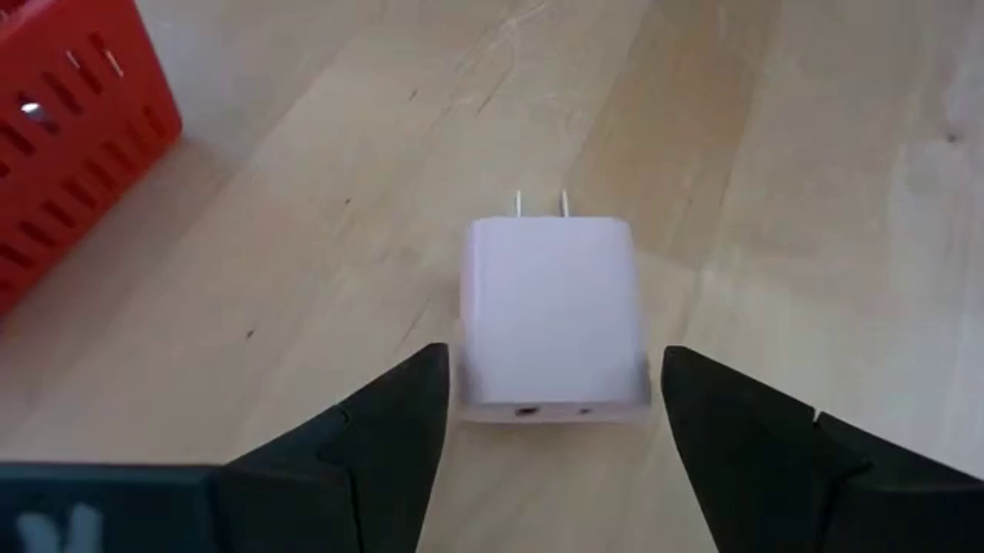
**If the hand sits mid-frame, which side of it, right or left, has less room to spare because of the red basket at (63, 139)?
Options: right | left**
left

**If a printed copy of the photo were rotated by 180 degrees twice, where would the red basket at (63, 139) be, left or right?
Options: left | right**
left

